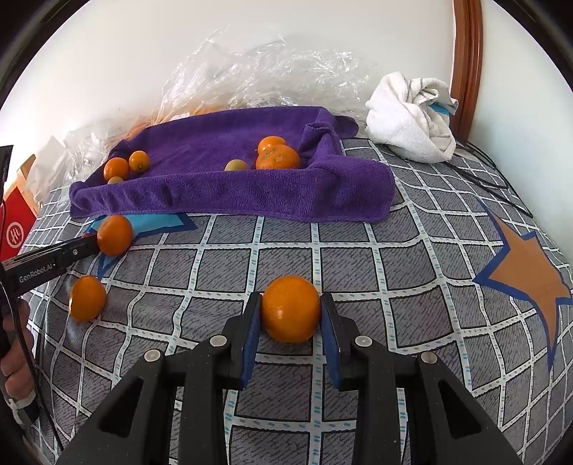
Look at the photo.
[request] Who's farther from the camera here, the orange @ (291, 308) or the checked bed cover @ (394, 272)?
Options: the orange | the checked bed cover
[reply] the checked bed cover
[request] Not the length, the width: how wide is the orange @ (291, 308)?
Options: 14mm | 29mm
[reply] 29mm
[request] Find the distance between the bags @ (258, 72) and the camera.
Options: 232mm | 333mm | 162mm | 477mm
[reply] 333mm
